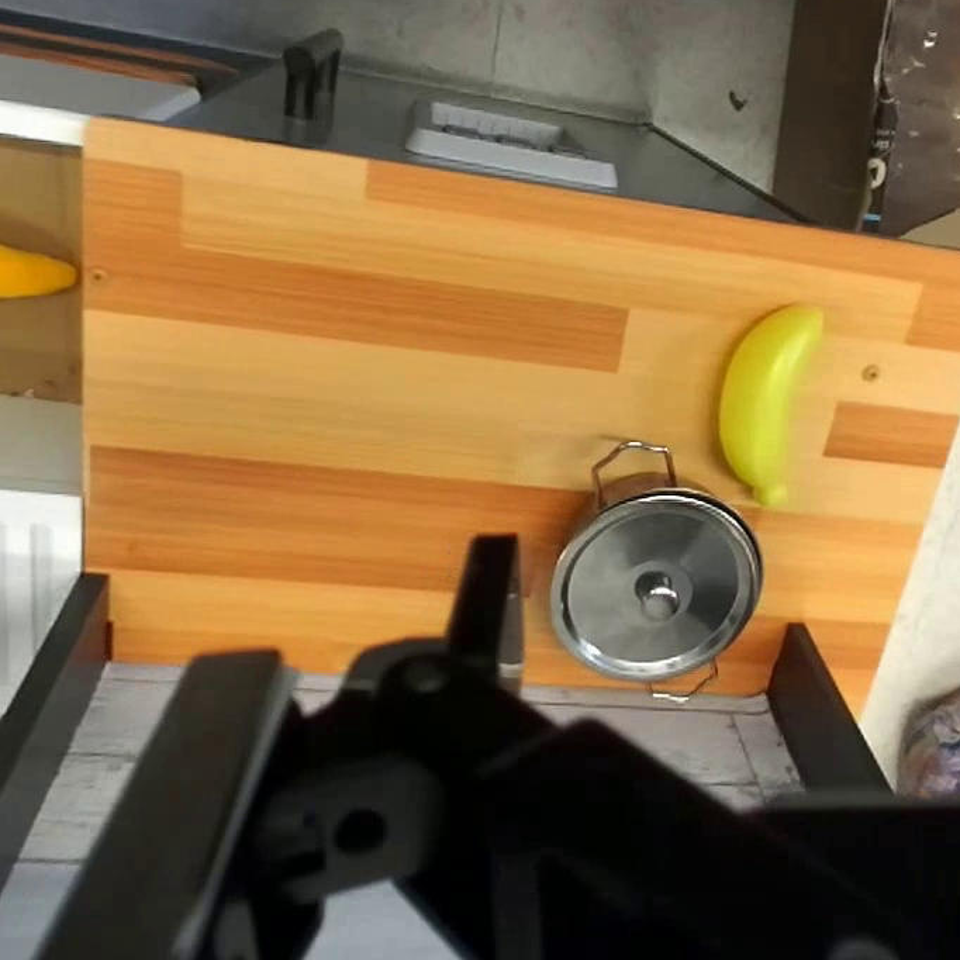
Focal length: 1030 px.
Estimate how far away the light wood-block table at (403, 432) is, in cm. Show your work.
Real size ≈ 40.1 cm
Edge pixels: (81, 383), (929, 512)
Size in pixels = sqrt((929 - 81)^2 + (512 - 383)^2) = 858 px
Distance = focal length * real size / size in pixels = 1030 * 40.1 / 858 = 48.1 cm
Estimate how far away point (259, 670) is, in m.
0.113
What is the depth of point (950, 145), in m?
0.969
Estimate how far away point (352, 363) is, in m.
0.451
